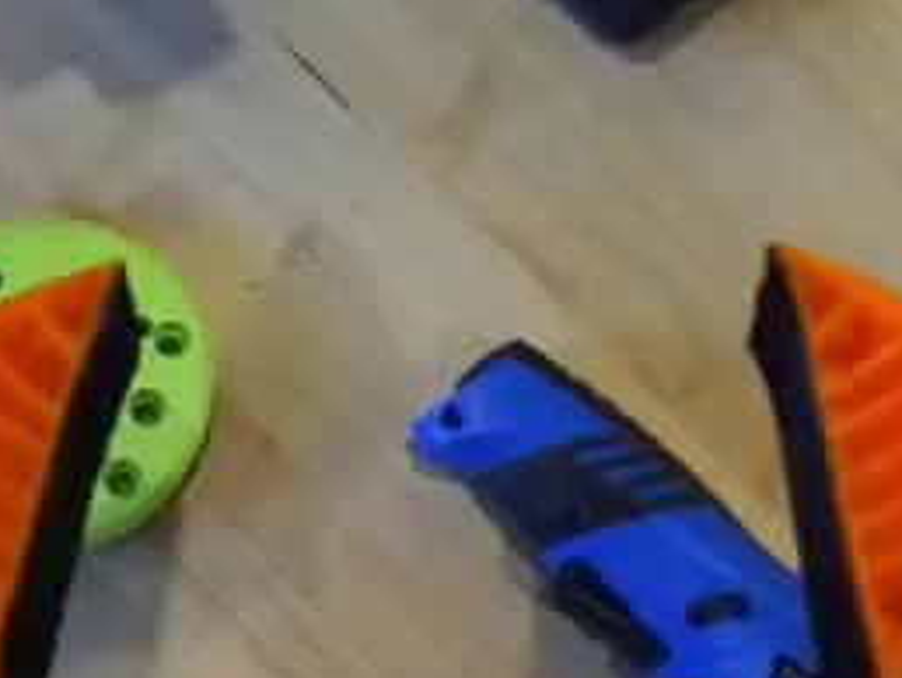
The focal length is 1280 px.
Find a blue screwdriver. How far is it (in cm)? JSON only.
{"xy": [652, 585], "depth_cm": 32.8}
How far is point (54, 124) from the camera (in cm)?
37.0
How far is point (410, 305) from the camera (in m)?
0.378
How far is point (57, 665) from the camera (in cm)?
32.0
